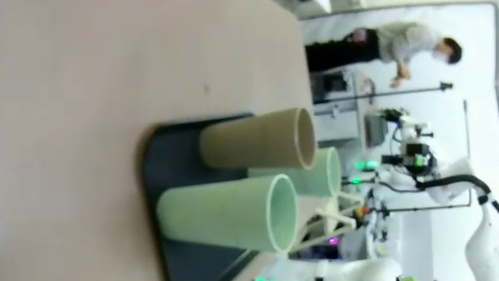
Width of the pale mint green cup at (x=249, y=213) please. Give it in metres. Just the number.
0.071
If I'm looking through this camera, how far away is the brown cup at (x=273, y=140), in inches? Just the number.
17.2
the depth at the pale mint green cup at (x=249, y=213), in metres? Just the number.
0.347
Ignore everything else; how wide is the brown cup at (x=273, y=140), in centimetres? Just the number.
6.8
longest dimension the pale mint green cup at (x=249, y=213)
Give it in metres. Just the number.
0.174
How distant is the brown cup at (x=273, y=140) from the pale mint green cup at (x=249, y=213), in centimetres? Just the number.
12.3
